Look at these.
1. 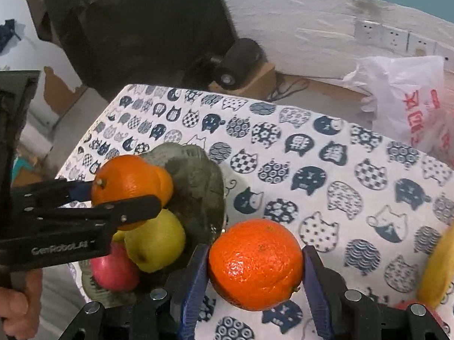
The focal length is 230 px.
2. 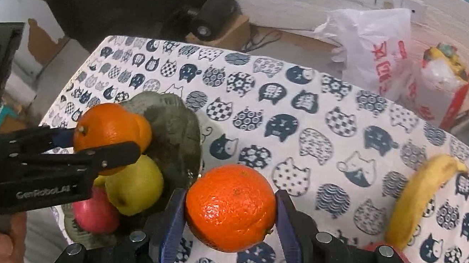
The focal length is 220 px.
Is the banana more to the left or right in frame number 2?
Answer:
Right.
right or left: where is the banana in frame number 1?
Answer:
Right.
